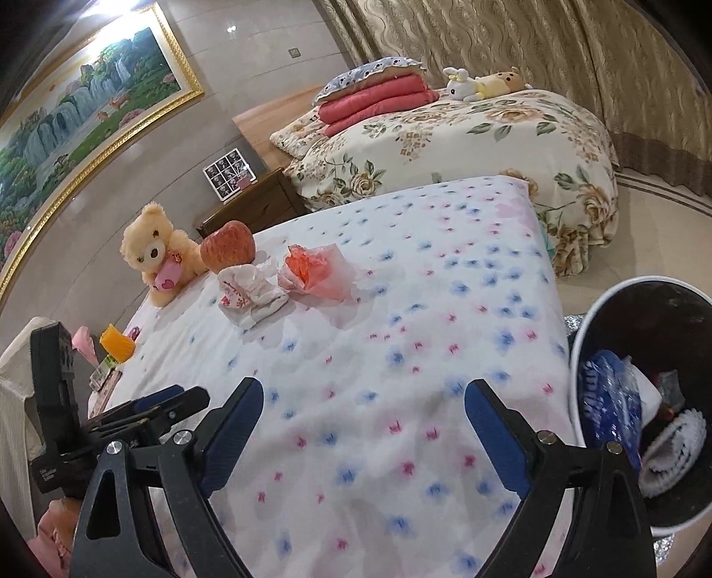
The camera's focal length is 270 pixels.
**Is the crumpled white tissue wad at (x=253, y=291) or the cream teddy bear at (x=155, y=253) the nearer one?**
the crumpled white tissue wad

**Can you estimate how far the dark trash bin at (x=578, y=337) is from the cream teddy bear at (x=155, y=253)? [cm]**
61.8 cm

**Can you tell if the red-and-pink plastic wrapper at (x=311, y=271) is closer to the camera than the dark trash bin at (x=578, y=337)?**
no

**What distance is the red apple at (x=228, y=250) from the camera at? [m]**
0.367 m

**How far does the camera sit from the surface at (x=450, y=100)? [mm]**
928 mm

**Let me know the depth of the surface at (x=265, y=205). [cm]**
130.6 cm

